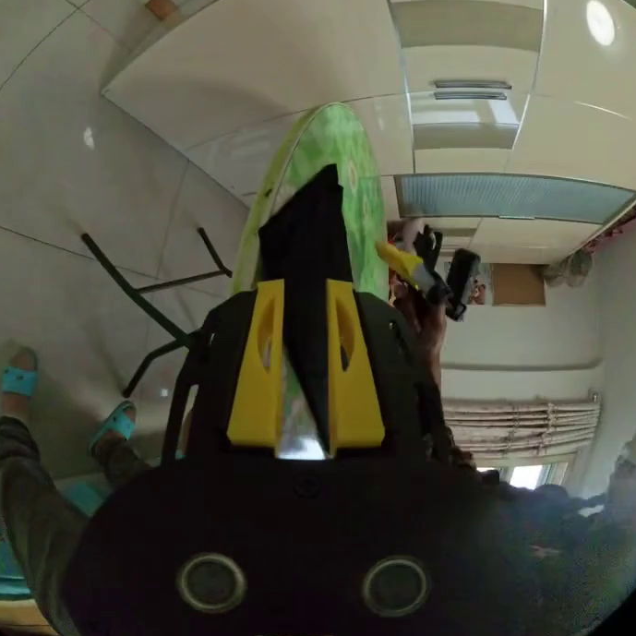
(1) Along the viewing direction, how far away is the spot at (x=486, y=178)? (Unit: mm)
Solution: About 897 millimetres.
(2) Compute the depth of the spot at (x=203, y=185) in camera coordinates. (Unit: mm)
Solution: About 917 millimetres.
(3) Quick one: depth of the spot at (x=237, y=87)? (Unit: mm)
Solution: About 512 millimetres.
